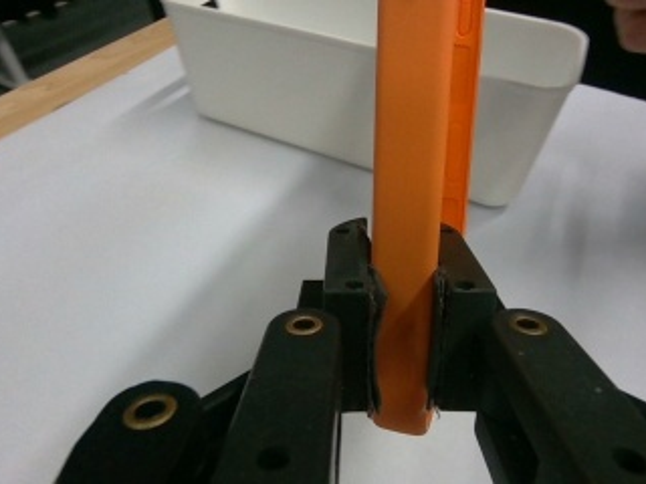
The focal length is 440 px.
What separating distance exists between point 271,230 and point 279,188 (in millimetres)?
41

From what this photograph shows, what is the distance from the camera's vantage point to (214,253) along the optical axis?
27.1cm

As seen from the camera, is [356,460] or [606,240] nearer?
[356,460]

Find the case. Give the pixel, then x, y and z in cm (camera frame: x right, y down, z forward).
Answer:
(420,202), at (1.8, -0.7, 8.1)

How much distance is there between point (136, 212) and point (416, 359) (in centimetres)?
25.5

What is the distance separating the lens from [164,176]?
12.62 inches

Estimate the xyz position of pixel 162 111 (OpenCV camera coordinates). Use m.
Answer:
(-0.135, -0.110, 0.377)

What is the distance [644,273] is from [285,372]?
0.933 feet

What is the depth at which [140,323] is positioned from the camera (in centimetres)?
23.8

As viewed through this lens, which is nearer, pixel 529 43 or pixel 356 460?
pixel 356 460

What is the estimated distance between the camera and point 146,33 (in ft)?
1.722

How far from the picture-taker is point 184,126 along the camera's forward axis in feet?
1.193

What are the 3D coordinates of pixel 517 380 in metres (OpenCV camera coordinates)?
(0.028, 0.020, 0.061)

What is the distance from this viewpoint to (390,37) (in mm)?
74

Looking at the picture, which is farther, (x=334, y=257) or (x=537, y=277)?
(x=537, y=277)

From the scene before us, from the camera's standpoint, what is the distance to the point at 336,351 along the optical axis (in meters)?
0.068

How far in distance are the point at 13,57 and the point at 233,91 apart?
163.4cm

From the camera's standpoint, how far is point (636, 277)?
257 mm
